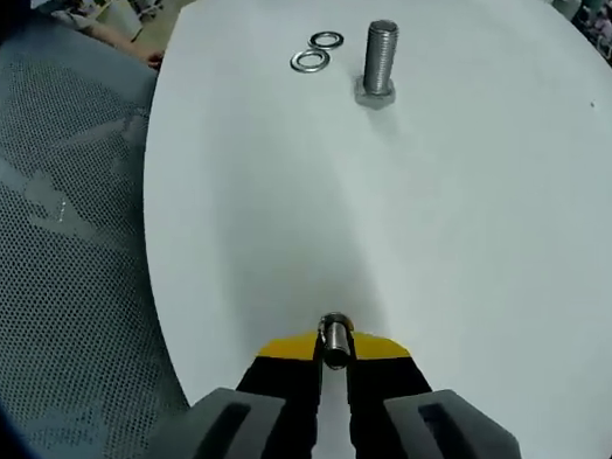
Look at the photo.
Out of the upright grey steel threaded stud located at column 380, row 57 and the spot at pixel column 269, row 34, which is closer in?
upright grey steel threaded stud located at column 380, row 57
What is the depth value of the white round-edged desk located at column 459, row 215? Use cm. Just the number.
14.3
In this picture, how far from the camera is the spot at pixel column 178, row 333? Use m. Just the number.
0.150
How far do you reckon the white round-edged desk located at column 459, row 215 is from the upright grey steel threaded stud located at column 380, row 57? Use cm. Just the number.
11.8
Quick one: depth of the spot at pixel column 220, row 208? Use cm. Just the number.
16.8
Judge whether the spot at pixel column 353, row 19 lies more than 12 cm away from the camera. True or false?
True
